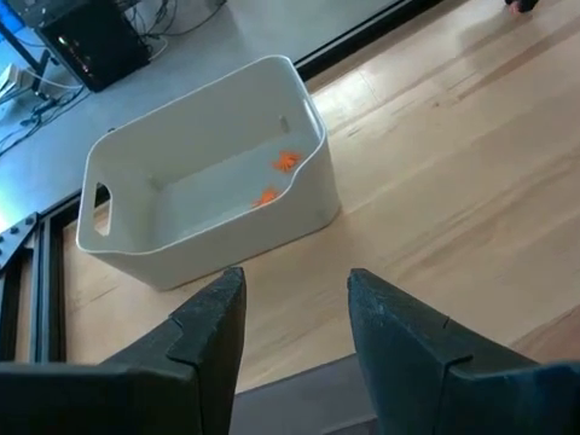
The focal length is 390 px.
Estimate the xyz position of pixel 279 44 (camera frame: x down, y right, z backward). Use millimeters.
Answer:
(-1011, -63, -2284)

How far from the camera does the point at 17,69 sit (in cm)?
286.7

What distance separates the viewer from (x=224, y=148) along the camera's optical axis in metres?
0.374

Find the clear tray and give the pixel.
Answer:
(208,199)

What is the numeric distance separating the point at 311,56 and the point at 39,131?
2.853 meters

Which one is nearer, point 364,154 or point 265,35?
point 364,154

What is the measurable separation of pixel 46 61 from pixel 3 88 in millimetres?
418

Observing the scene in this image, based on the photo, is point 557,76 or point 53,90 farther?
point 53,90

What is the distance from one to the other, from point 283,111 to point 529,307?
0.790 feet

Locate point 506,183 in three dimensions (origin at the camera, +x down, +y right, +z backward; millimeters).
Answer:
(-24, 153, -285)

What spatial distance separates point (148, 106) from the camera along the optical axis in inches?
92.22

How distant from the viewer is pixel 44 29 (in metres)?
2.364

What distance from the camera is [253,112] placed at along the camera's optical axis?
0.355 metres

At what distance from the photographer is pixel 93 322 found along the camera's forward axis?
32.8 cm

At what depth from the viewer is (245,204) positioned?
1.140ft

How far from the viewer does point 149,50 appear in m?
2.765

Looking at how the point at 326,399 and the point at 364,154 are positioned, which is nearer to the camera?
the point at 326,399

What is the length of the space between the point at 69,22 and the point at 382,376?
3.009 metres
